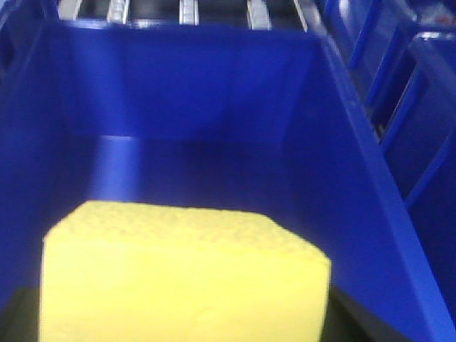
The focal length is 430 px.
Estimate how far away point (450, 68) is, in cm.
46.7
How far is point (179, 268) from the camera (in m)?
0.08
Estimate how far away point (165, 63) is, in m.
0.54
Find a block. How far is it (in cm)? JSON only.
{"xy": [183, 318], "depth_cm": 8.2}
